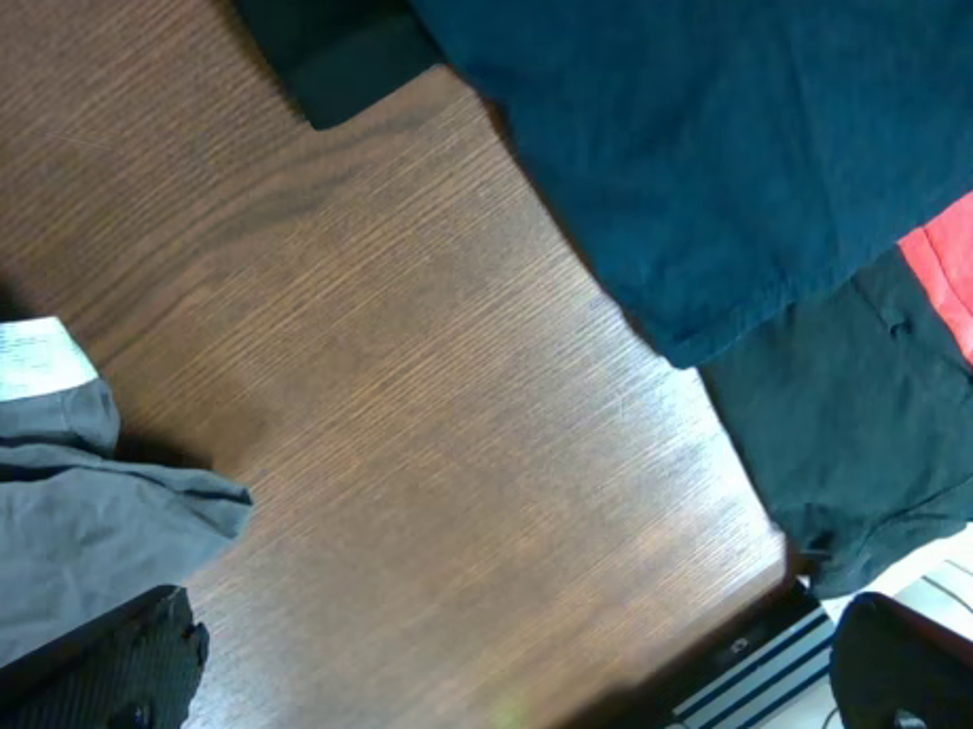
Check: the dark blackish garment at <855, 410> lies to the left of the end effector? (yes/no) -> no
How much does the wrist need to advance for the fingertips to be even with the dark blackish garment at <855, 410> (cm)? Roughly is fine. Number only. -> 23
Could you tell me how far to the left or right the grey cloth at <9, 533> is from the fingers (cm)? Roughly is fine. -> left by 19
Tell me how far into the scene the grey cloth at <9, 533> sits, measured from the camera. [cm] Roughly is fine. Number only. -> 25
